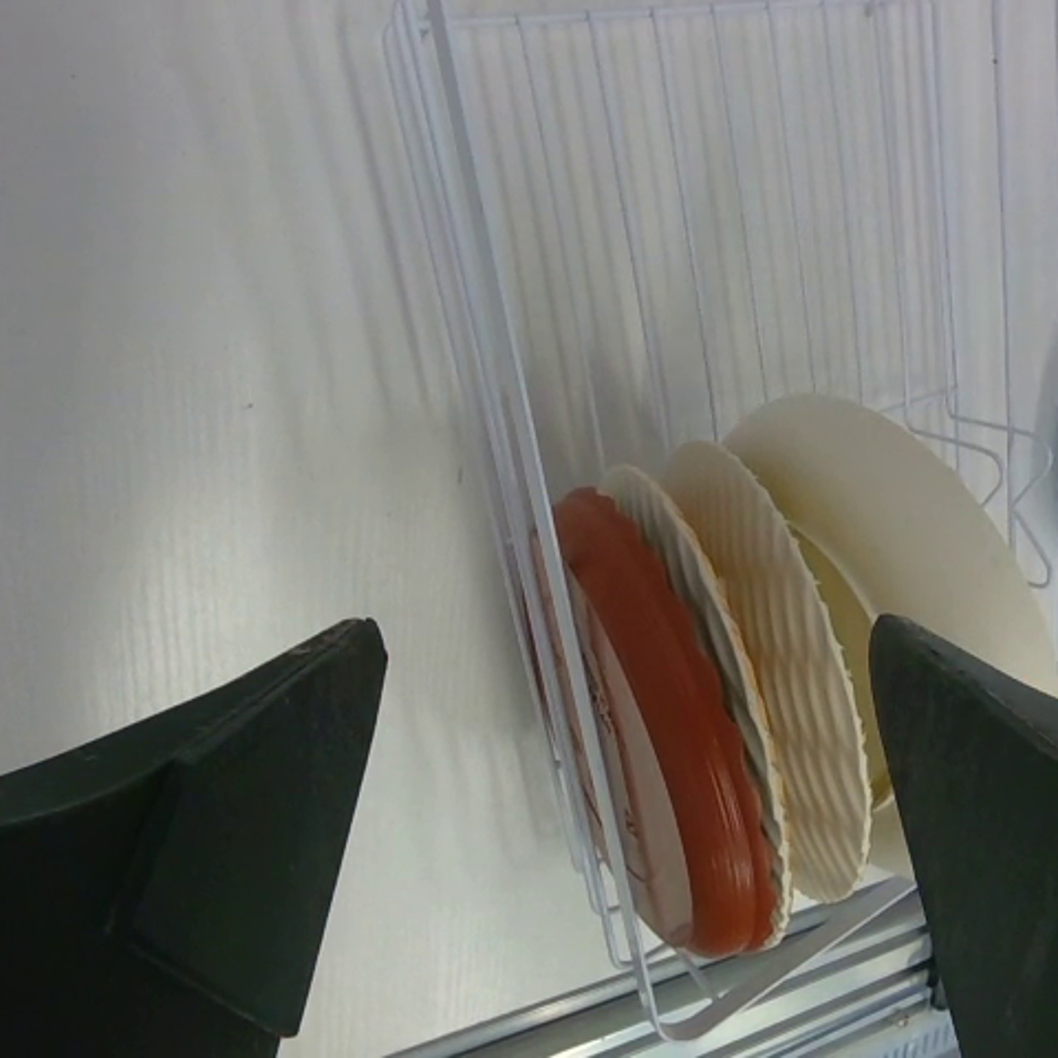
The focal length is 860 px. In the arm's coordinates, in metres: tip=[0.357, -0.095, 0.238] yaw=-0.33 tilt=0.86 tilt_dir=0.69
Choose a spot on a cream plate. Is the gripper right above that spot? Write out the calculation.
Cream plate: at (746, 538)
Going straight down, the gripper lands at: (338, 500)
Error right in the picture ≈ 0.097 m
Error up in the picture ≈ -0.005 m
Picture right, in the arm's axes = (cos(yaw), sin(yaw)) = (cos(-0.33), sin(-0.33)) = (0.946, -0.324)
Picture up, in the arm's axes = (-sin(yaw), cos(yaw)) = (0.324, 0.946)
Move = error right * picture right + error up * picture up = 0.097 * (0.946, -0.324) + (-0.005) * (0.324, 0.946) = (0.090, -0.036) m
Goal = tip + move = (0.357, -0.095) + (0.090, -0.036) = (0.447, -0.131) m
Distance to move = sqrt(0.090^2 + (-0.036)^2) = 0.097 m
Lined up (within 0.02 m)? 0.097 >= 0.02, so no
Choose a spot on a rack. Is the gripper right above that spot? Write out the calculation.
Rack: at (697, 214)
Going straight down, the gripper lands at: (338, 500)
Error right in the picture ≈ 0.166 m
Error up in the picture ≈ 0.119 m
Picture right, in the arm's axes = (cos(yaw), sin(yaw)) = (cos(-0.33), sin(-0.33)) = (0.946, -0.324)
Picture up, in the arm's axes = (-sin(yaw), cos(yaw)) = (0.324, 0.946)
Move = error right * picture right + error up * picture up = 0.166 * (0.946, -0.324) + 0.119 * (0.324, 0.946) = (0.196, 0.059) m
Goal = tip + move = (0.357, -0.095) + (0.196, 0.059) = (0.553, -0.036) m
Distance to move = sqrt(0.196^2 + 0.059^2) = 0.205 m
Lined up (within 0.02 m)? 0.205 >= 0.02, so no
